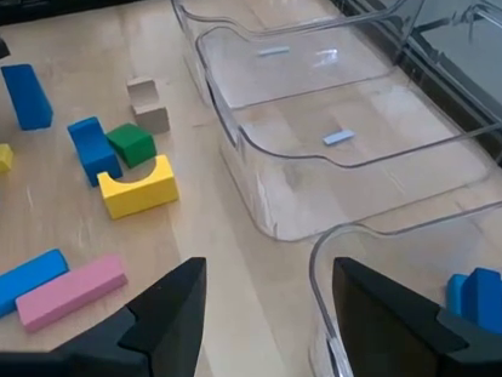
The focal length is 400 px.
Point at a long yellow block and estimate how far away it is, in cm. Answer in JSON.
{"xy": [129, 196], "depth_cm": 32.4}
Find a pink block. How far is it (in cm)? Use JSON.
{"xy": [80, 286], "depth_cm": 28.3}
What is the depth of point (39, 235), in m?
0.328
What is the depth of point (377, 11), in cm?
48.8
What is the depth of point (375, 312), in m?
0.080
